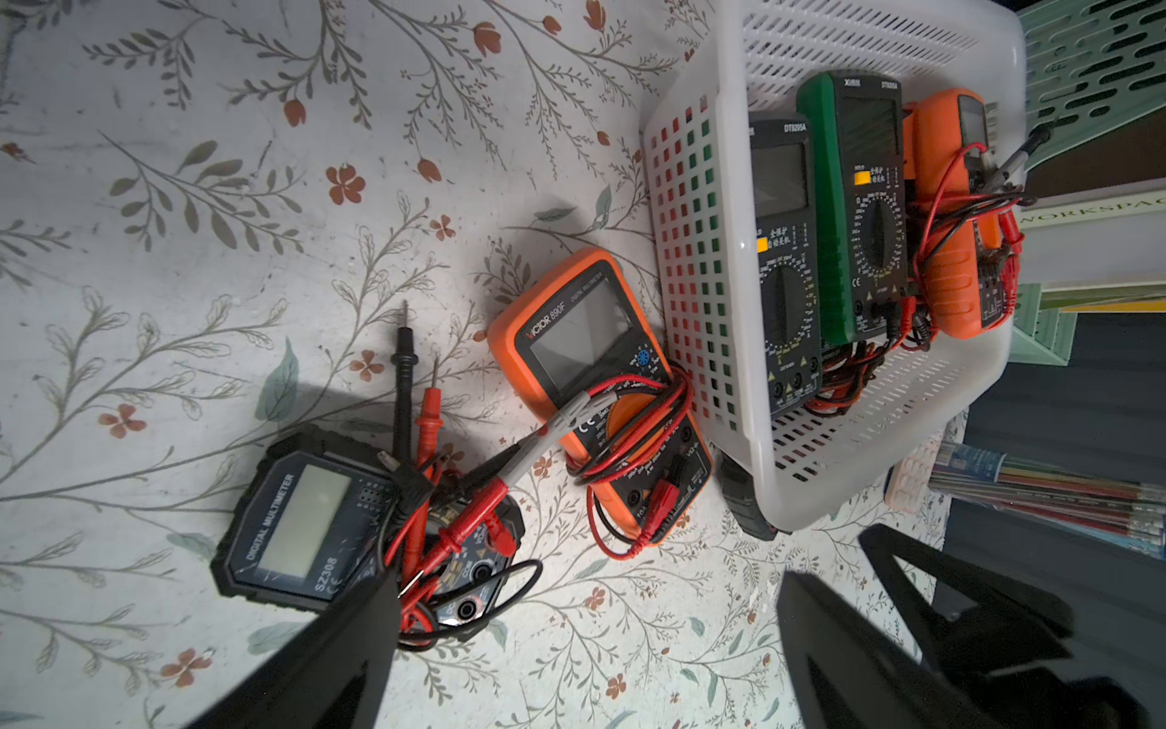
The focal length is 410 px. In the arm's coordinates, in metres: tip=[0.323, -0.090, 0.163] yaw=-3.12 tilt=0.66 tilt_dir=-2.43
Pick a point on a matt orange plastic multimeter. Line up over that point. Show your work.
Matt orange plastic multimeter: pixel (593, 353)
Where the gripper would land: (442, 446)
Gap right in the picture ≈ 0.070 m
Gap up in the picture ≈ 0.047 m
Picture right, in the arm's axes = (cos(yaw), sin(yaw)) = (cos(-3.12), sin(-3.12)) = (-1.000, -0.022)
Picture up, in the arm's axes = (-sin(yaw), cos(yaw)) = (0.022, -1.000)
Move = gap right × picture right + gap up × picture up = 0.070 × (-1.000, -0.022) + 0.047 × (0.022, -1.000) = (-0.069, -0.049) m
Goal = tip + move = (0.323, -0.090) + (-0.069, -0.049) = (0.254, -0.139) m
Length of the move = √((-0.069)² + (-0.049)²) = 0.085 m
Lined up already (within 0.02 m)? 0.085 ≥ 0.02, so no
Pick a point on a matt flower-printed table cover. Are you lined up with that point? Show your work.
Matt flower-printed table cover: pixel (189, 265)
Where the gripper would land: (442, 446)
Gap right in the picture ≈ -0.097 m
Gap up in the picture ≈ 0.083 m
Picture right, in the arm's axes = (cos(yaw), sin(yaw)) = (cos(-3.12), sin(-3.12)) = (-1.000, -0.022)
Picture up, in the arm's axes = (-sin(yaw), cos(yaw)) = (0.022, -1.000)
Move = gap right × picture right + gap up × picture up = -0.097 × (-1.000, -0.022) + 0.083 × (0.022, -1.000) = (0.099, -0.081) m
Goal = tip + move = (0.323, -0.090) + (0.099, -0.081) = (0.422, -0.171) m
Length of the move = √(0.099² + (-0.081)²) = 0.128 m
Lined up (within 0.02 m)? 0.128 ≥ 0.02, so no
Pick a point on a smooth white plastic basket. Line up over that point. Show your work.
Smooth white plastic basket: pixel (693, 253)
Where the gripper would land: (442, 446)
Gap right in the picture ≈ 0.126 m
Gap up in the picture ≈ 0.099 m
Picture right, in the arm's axes = (cos(yaw), sin(yaw)) = (cos(-3.12), sin(-3.12)) = (-1.000, -0.022)
Picture up, in the arm's axes = (-sin(yaw), cos(yaw)) = (0.022, -1.000)
Move = gap right × picture right + gap up × picture up = 0.126 × (-1.000, -0.022) + 0.099 × (0.022, -1.000) = (-0.124, -0.102) m
Goal = tip + move = (0.323, -0.090) + (-0.124, -0.102) = (0.199, -0.192) m
Length of the move = √((-0.124)² + (-0.102)²) = 0.161 m
Lined up already (within 0.02 m)? 0.161 ≥ 0.02, so no
